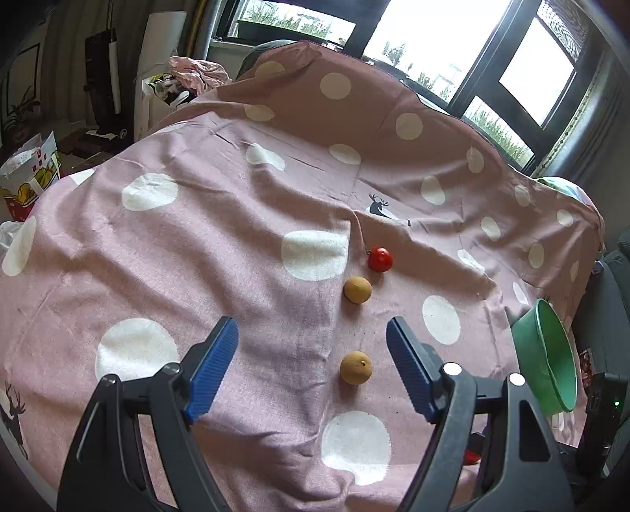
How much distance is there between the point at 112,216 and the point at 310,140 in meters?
0.38

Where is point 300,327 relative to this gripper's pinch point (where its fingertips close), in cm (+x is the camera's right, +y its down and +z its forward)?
(-1.2, 1.7, 4.5)

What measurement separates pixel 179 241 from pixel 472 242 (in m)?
0.51

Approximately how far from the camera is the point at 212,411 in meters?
0.11

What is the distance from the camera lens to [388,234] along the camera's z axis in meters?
0.29

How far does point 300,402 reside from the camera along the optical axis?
133 mm

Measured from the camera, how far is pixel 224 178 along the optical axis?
0.27 metres

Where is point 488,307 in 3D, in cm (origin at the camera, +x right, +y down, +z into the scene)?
(25.7, 7.4, 28.8)

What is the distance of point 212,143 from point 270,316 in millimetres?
276

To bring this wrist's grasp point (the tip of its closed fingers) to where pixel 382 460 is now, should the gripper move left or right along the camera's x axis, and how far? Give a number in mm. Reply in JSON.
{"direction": "right", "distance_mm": 53}

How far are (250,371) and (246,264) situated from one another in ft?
0.31

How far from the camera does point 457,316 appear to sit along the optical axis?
0.28 m

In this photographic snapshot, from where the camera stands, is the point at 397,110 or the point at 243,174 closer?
the point at 243,174

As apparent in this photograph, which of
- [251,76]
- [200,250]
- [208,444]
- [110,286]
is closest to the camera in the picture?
[208,444]

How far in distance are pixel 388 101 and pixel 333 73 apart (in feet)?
0.45

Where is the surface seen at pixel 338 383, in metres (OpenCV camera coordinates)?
(0.018, 0.100, 0.176)

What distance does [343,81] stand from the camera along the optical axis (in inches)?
17.09

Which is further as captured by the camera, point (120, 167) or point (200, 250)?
point (120, 167)

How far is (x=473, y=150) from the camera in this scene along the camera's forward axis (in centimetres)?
47.8

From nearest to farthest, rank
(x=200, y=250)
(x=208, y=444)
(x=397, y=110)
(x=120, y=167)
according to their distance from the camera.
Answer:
(x=208, y=444) → (x=200, y=250) → (x=120, y=167) → (x=397, y=110)

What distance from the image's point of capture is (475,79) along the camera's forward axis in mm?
734

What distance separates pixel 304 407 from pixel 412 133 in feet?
1.82

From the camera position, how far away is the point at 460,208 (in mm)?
457

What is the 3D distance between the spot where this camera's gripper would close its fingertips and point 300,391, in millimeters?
52

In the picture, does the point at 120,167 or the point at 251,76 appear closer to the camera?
the point at 120,167

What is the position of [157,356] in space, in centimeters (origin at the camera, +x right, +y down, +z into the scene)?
(-11.2, 7.0, 13.4)

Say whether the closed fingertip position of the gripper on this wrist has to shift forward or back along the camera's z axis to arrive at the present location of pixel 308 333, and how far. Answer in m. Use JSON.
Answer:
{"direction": "forward", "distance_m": 0.039}
